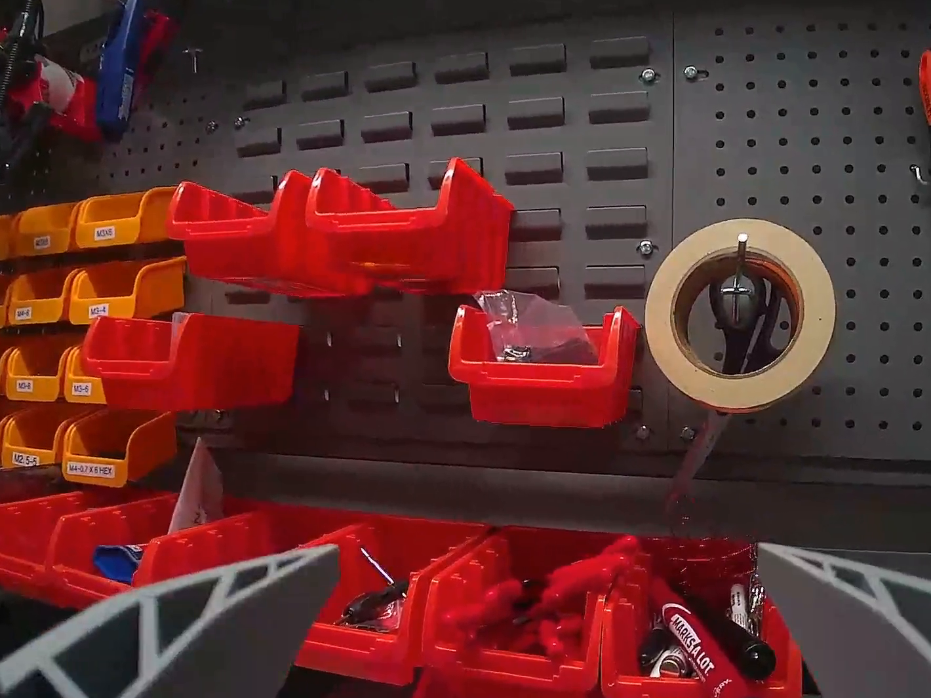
Suppose the planner mirrors the frame horizontally. Which side, right or left, holds the scissors? -> left
The cream tape roll would end up on which side, left or right, if the picture were turned through 360°? -> right
